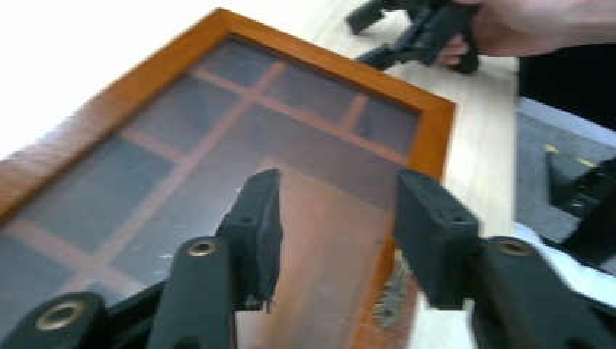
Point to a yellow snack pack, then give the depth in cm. Can't see any yellow snack pack
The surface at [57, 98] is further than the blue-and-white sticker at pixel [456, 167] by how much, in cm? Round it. Not in frame
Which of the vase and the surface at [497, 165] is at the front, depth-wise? No vase in view
